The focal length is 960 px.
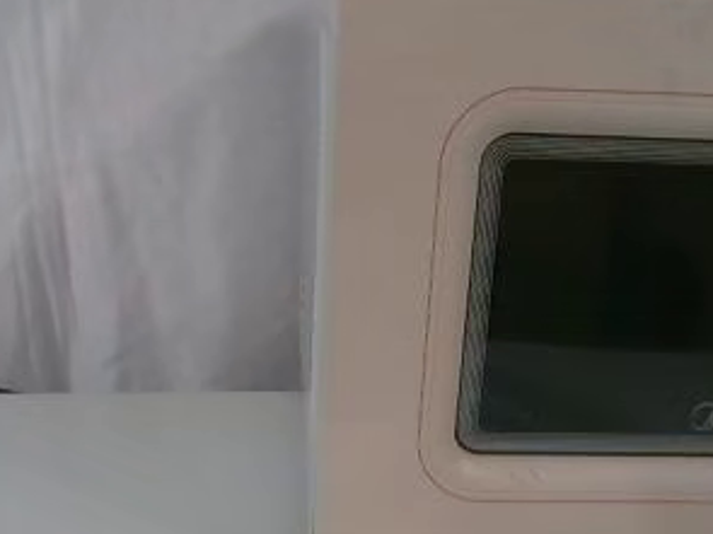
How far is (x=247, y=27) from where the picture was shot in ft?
2.100

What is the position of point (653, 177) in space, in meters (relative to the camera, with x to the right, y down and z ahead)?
(0.107, -0.032, 0.357)

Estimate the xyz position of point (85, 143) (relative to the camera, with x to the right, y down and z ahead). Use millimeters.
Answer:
(-179, -80, 643)

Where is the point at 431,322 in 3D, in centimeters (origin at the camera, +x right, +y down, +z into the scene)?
(2.8, 2.1, 36.1)

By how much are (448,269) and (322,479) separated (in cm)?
9.7

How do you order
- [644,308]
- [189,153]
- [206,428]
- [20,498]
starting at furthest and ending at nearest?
[189,153] → [206,428] → [20,498] → [644,308]

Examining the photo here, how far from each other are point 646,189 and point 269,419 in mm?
301

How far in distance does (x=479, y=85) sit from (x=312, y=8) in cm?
33.4

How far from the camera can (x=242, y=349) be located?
27.47 inches

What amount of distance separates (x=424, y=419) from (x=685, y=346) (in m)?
0.107

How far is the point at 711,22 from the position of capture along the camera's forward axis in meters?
0.338

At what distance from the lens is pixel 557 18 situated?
0.333 m

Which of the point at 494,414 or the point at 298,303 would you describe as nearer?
the point at 494,414

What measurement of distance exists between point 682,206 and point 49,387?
481mm

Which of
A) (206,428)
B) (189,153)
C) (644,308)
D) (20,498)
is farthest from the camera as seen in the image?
(189,153)

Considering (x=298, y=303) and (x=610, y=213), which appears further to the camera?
(x=298, y=303)

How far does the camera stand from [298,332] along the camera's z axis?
2.293 ft

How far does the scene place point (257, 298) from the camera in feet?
2.261

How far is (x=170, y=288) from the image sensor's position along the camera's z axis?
2.225 feet

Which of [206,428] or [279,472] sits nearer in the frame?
[279,472]

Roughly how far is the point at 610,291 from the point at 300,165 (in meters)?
0.338

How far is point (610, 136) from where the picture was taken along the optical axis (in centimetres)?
34.9

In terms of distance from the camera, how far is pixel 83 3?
2.033 ft
